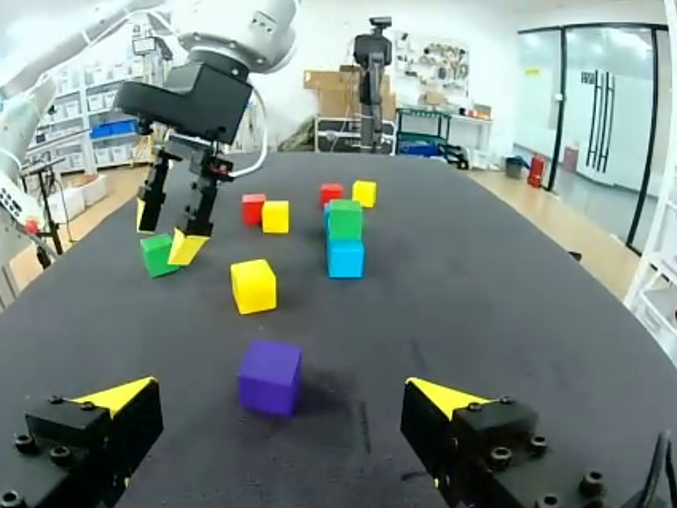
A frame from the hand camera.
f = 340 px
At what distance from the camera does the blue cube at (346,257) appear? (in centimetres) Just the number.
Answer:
30.4
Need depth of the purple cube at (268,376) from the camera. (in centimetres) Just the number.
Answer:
16.2
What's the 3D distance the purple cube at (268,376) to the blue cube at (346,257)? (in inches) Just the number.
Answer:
6.3
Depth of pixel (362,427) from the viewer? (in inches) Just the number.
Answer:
6.7
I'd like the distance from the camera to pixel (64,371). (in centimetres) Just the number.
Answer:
16.9
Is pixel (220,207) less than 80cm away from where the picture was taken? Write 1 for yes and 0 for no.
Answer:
1
